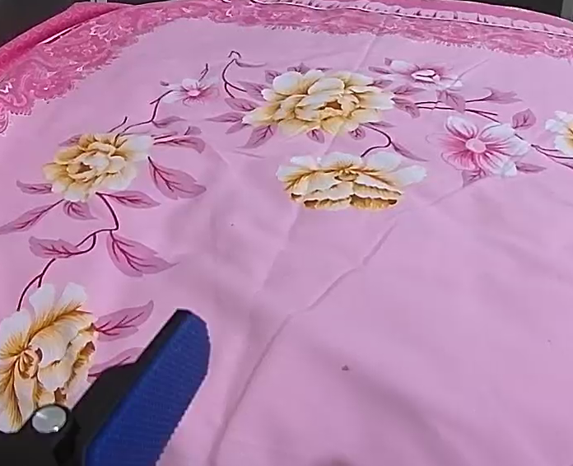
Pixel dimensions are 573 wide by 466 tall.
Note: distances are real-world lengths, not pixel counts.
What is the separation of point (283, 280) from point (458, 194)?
143mm

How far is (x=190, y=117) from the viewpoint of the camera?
1.469 ft

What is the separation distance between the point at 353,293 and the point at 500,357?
8.0 cm

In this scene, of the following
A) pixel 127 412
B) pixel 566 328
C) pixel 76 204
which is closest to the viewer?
pixel 127 412

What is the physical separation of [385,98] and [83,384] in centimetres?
36.7

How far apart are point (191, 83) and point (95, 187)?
0.201 m

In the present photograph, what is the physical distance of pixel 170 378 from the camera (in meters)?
0.104

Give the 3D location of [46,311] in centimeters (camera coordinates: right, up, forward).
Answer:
(-13.5, -4.6, 25.7)

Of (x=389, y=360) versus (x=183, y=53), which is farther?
(x=183, y=53)

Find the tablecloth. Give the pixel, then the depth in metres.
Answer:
(378, 267), 0.270 metres

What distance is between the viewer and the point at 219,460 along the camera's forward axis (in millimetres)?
192

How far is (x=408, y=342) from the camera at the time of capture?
0.733 feet

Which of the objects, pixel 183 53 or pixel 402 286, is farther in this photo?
pixel 183 53

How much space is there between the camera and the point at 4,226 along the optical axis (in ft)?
1.035

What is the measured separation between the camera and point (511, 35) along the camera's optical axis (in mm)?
629

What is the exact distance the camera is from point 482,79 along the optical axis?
499mm

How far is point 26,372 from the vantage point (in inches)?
9.10

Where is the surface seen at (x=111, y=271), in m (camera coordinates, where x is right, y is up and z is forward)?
(-0.103, -0.024, 0.283)
